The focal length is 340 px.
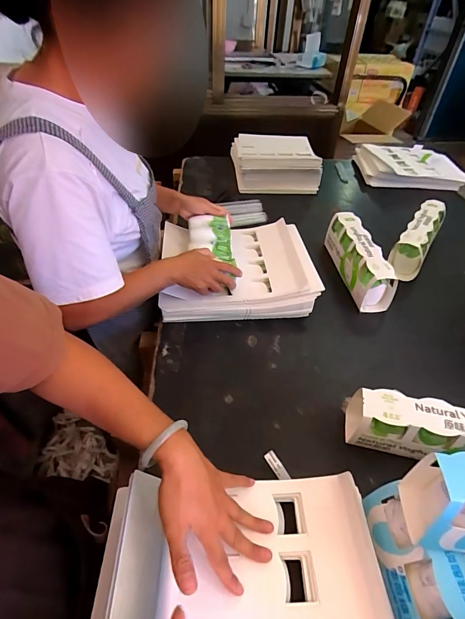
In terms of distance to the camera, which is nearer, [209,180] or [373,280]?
[373,280]

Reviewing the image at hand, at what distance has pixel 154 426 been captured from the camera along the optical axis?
14.52 inches

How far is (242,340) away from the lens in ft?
2.258

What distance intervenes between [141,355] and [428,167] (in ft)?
3.754

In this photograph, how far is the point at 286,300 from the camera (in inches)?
27.40

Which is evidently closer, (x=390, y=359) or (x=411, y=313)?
(x=390, y=359)

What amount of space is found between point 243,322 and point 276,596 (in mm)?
454

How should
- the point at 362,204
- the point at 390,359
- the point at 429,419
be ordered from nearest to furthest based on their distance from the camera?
1. the point at 429,419
2. the point at 390,359
3. the point at 362,204

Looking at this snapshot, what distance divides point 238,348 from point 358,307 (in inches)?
11.50

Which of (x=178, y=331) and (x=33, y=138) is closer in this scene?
(x=33, y=138)

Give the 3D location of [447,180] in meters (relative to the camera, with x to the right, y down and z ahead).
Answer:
(0.728, -0.439, 1.149)

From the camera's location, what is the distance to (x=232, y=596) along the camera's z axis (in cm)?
37.5

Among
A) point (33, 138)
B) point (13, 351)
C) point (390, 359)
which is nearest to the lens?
point (13, 351)

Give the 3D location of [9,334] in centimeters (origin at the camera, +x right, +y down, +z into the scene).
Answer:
(-20.4, 2.3, 31.0)

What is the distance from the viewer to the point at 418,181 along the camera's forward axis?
1159 millimetres

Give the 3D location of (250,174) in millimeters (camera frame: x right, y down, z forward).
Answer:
(57, -434, 1090)

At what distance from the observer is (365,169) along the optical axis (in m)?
1.185

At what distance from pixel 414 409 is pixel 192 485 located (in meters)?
0.326

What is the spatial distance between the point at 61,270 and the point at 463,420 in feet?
1.987

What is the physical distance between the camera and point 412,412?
47.8cm

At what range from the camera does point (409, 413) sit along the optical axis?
1.569 ft

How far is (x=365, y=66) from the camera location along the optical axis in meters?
2.229

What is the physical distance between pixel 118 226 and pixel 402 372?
0.572 m
